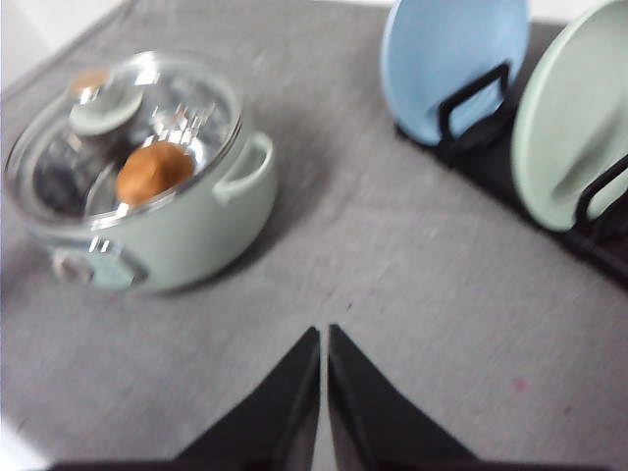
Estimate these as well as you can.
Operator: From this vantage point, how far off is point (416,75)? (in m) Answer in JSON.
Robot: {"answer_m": 0.479}
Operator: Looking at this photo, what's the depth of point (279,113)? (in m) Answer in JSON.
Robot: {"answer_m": 0.626}
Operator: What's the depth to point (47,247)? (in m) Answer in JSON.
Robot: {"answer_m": 0.407}
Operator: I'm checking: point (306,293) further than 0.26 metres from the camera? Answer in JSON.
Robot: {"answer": true}
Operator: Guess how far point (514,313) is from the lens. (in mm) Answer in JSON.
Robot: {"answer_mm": 403}
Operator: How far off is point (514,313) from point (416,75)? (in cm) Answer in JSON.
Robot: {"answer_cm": 26.4}
